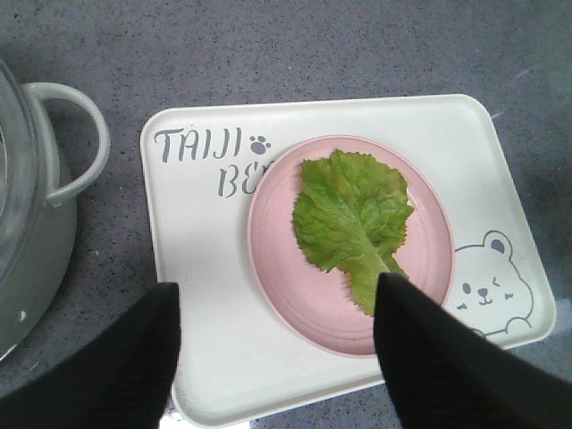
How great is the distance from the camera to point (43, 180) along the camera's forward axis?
0.777 ft

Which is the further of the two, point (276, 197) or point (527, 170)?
point (527, 170)

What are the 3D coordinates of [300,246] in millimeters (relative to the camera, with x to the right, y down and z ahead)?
(24, 46, 394)

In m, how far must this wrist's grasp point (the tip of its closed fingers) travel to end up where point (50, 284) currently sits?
0.220

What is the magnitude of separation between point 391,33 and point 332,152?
0.603ft

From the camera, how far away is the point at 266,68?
44.4 centimetres

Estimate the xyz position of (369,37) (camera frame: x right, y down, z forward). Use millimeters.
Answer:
(106, -176, 494)

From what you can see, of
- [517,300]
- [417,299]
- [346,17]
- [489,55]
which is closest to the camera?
[417,299]

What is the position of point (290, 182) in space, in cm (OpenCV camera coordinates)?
(1.5, -1.2, 40.9)

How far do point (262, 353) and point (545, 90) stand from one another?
466mm

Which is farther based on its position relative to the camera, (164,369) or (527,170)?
(527,170)

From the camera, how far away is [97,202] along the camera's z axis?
36.1cm

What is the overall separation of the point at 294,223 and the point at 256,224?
0.123 feet

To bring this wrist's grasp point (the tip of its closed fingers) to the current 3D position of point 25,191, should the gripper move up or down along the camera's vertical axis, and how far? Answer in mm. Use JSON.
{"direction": "up", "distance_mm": 32}

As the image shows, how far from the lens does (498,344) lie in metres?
0.421

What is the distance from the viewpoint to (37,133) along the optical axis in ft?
0.792

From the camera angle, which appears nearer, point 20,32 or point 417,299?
point 417,299

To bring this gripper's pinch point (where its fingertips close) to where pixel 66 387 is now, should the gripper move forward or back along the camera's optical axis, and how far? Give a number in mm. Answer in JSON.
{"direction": "back", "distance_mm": 49}

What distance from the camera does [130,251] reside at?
1.167 feet

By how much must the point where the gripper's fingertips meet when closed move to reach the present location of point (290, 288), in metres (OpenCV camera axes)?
(0.014, 0.050, 0.261)

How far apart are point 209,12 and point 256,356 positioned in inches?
12.90

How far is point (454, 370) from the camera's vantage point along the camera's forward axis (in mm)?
75

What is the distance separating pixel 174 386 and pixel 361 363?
0.511ft

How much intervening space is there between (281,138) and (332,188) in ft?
0.228

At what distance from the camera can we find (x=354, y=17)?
1.627 ft

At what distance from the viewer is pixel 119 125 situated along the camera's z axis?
385 millimetres

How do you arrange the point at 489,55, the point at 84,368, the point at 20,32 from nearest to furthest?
the point at 84,368, the point at 20,32, the point at 489,55
